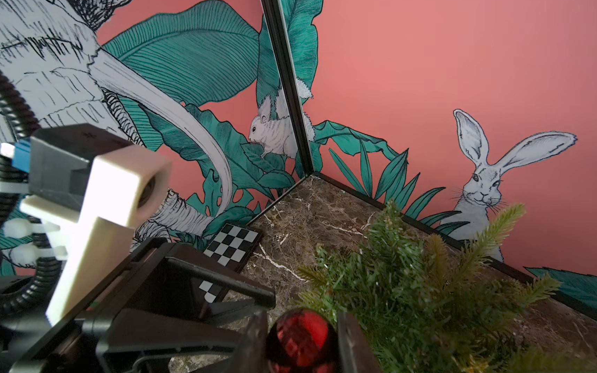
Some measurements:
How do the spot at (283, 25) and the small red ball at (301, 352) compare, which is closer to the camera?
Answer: That's the small red ball at (301, 352).
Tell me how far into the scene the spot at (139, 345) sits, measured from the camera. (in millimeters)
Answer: The camera is 106 millimeters from the spot at (139, 345).
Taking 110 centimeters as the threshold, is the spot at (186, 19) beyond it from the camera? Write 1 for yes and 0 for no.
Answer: 0
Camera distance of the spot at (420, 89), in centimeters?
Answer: I'd say 47.1 centimeters.
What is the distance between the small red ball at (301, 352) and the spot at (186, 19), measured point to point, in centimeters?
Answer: Somewhere around 63.6 centimeters.
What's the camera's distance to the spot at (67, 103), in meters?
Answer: Looks like 0.435 meters.
